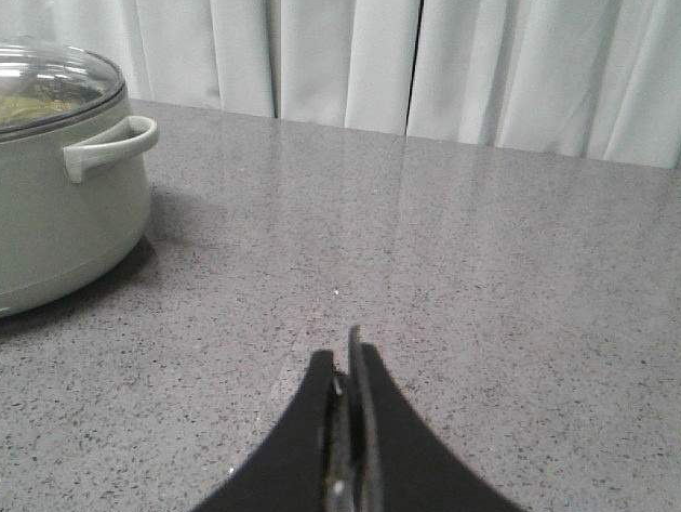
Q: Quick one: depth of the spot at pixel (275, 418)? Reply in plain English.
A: Seen from the camera, the spot at pixel (275, 418) lies at a depth of 32 centimeters.
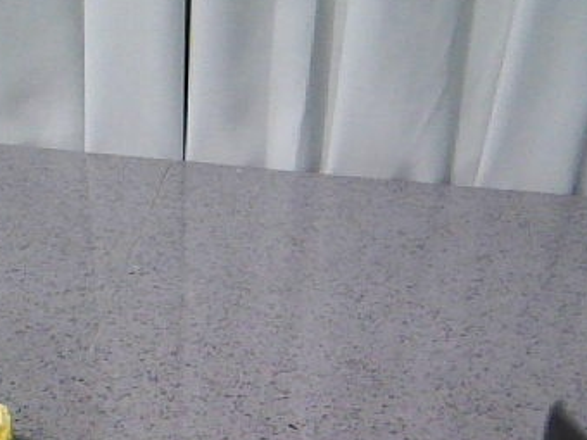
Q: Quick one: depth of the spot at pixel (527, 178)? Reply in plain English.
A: Seen from the camera, the spot at pixel (527, 178) lies at a depth of 79 centimeters.
